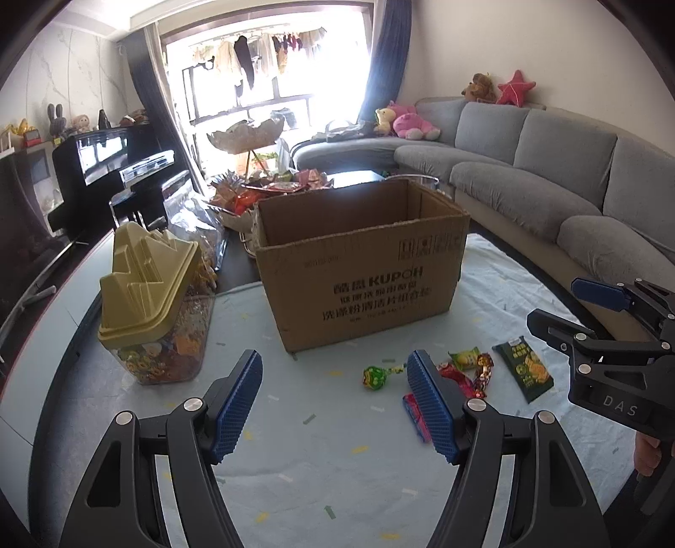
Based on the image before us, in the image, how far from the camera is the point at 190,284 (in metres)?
0.334

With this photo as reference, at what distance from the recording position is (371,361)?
29.3 centimetres

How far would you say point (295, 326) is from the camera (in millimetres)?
283

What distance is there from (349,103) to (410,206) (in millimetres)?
3859

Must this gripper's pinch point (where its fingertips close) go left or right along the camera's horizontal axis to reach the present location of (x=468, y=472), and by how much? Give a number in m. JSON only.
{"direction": "right", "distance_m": 0.034}

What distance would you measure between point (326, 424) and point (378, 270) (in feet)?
0.542

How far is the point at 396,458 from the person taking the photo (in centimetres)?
19.7

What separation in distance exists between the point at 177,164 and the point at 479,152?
262.8 centimetres

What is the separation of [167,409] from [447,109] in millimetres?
2623

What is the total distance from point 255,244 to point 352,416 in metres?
0.192

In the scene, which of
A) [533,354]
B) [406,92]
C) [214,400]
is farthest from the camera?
[406,92]

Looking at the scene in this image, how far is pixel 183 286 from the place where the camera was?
0.293 meters

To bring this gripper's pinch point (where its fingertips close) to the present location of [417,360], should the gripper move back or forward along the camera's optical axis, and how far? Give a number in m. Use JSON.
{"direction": "back", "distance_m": 0.029}

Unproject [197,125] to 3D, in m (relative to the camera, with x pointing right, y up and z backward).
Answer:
(-2.104, 2.481, -3.006)

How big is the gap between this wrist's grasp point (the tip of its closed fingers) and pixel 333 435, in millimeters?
144

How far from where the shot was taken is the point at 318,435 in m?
0.225

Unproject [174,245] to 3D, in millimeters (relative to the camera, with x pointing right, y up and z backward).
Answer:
(-233, 60, -324)

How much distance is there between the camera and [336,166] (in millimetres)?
1783

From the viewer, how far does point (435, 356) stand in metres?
0.285

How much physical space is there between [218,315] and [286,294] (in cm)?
19.2

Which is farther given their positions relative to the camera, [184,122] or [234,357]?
[184,122]

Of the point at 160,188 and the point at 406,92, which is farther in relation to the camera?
the point at 406,92

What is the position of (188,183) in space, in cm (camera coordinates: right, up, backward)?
(-35.7, 25.3, -52.6)

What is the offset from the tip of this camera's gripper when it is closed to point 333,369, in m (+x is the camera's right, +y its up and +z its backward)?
(-0.001, -0.060, -0.159)

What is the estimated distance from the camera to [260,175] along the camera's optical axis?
621 millimetres

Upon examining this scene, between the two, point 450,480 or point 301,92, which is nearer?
point 450,480

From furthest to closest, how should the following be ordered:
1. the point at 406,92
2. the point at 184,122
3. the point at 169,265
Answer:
the point at 184,122 > the point at 406,92 > the point at 169,265
